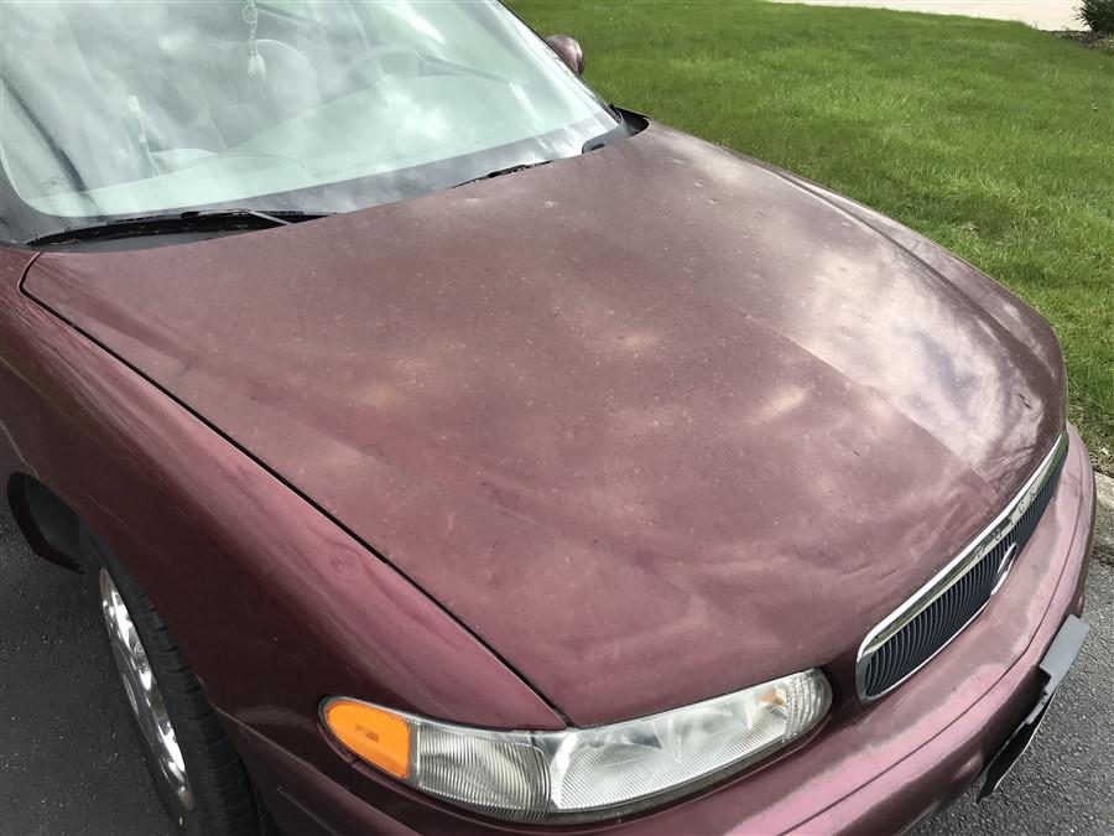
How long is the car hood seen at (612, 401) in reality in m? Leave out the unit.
1.37
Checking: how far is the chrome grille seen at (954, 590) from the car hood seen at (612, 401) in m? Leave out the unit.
0.51
